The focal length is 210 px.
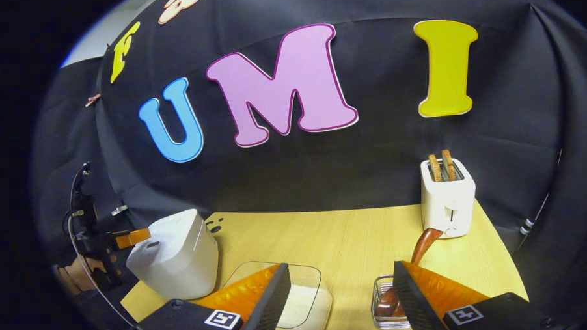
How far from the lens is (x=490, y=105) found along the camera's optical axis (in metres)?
0.34

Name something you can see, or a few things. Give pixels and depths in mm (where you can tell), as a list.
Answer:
- wooden spoon (421, 245)
- chopstick holder (386, 310): 219 mm
- toaster (448, 196): 354 mm
- worktop (345, 232): 579 mm
- rice box (306, 307)

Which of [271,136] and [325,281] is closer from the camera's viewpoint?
[325,281]

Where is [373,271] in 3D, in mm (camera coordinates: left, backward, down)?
(-174, -397, 278)

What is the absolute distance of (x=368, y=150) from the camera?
0.54 metres

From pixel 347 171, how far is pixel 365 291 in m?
0.38

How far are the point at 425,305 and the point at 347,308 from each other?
1.167ft

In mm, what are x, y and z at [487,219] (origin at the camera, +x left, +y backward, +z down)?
(-525, -368, 162)

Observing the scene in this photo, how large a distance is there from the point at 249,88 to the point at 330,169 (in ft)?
1.14

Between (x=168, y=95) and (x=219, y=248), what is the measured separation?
62.2 cm

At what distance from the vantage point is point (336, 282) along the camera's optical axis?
0.40m

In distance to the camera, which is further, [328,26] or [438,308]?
[328,26]

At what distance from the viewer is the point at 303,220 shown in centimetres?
70.7

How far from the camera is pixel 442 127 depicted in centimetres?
43.9

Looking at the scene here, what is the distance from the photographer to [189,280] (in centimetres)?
38.7

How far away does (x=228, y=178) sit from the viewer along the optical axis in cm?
73.4

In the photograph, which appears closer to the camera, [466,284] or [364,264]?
[466,284]

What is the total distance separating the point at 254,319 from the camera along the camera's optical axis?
0.07 meters
